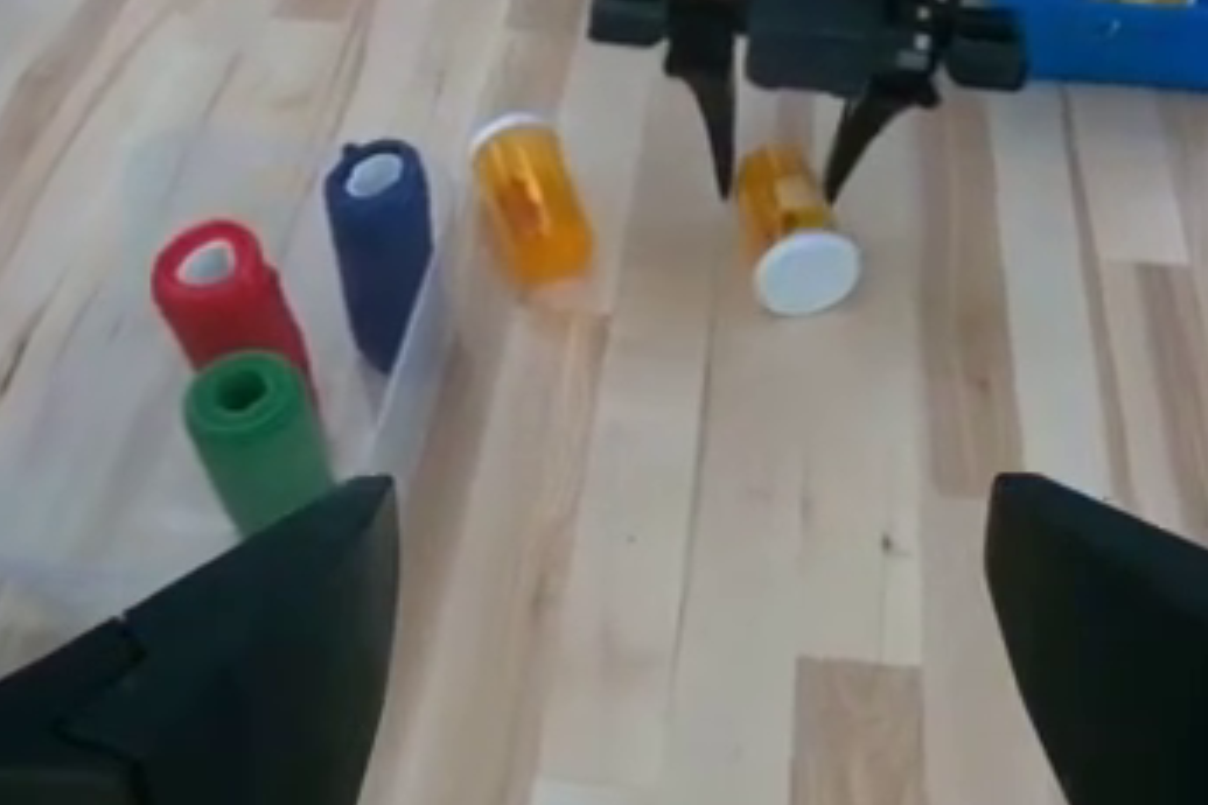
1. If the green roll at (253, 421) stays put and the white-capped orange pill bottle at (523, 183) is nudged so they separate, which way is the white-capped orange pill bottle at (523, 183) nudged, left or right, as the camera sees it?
Right.
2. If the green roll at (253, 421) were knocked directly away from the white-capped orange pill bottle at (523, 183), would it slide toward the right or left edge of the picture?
Left.
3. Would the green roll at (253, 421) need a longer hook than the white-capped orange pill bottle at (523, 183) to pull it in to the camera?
No.
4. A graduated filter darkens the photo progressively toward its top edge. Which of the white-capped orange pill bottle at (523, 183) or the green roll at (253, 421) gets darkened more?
The white-capped orange pill bottle.
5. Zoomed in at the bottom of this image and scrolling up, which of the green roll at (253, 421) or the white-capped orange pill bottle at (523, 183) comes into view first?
The green roll.
